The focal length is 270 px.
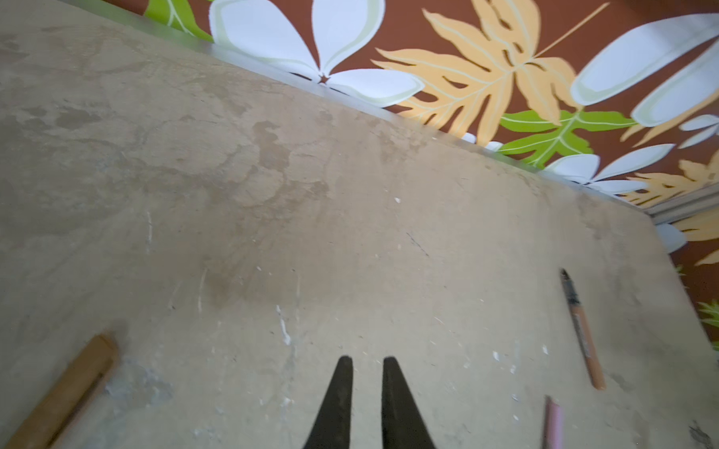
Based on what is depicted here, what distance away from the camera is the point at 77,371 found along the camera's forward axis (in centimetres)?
13.7

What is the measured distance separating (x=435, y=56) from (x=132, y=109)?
27.8cm

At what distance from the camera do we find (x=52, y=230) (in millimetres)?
160

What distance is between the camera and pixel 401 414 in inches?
2.66

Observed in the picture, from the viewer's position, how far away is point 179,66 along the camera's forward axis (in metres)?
0.23

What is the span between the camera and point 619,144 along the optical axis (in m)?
0.39

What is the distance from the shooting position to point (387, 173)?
27.9 centimetres

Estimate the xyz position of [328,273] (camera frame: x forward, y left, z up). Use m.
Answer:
(0.214, 0.024, -0.037)

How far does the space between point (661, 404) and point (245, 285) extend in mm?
492

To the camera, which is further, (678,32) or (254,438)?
(678,32)

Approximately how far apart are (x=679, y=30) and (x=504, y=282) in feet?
0.94

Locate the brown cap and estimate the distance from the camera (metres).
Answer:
[59, 398], 0.132 metres

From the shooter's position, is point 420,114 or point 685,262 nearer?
point 420,114

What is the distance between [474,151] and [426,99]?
0.309ft

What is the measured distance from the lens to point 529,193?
369 millimetres

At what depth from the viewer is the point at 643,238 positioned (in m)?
0.46

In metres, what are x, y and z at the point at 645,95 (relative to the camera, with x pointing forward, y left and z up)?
(0.319, -0.353, 0.148)

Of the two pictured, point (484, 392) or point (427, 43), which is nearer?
point (484, 392)
